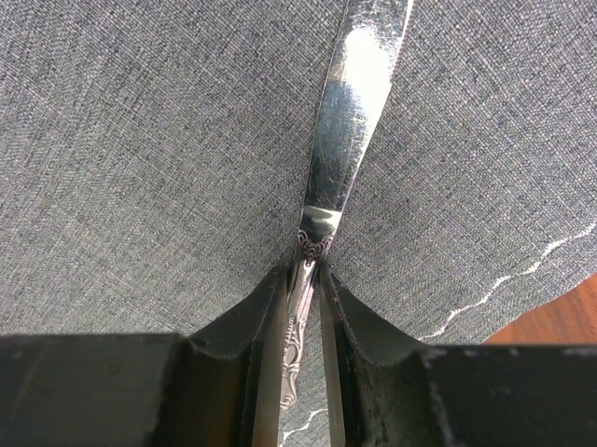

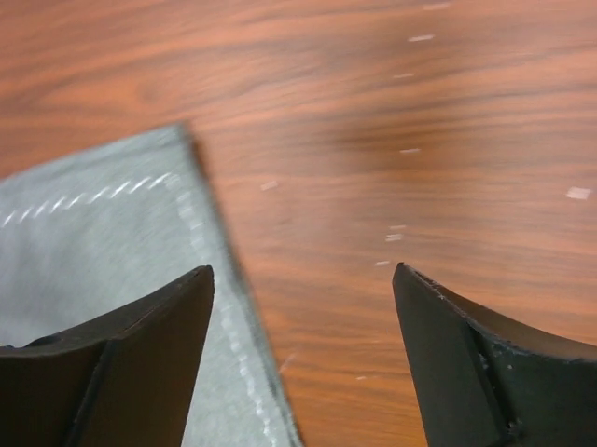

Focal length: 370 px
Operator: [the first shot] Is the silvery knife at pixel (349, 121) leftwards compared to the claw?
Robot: No
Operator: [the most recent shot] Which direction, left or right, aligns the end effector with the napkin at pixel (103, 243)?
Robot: Easy: left.
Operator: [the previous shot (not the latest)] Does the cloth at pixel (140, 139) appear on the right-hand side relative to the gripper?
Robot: No
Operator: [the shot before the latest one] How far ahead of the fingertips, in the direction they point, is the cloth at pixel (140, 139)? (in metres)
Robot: Approx. 0.018 m.
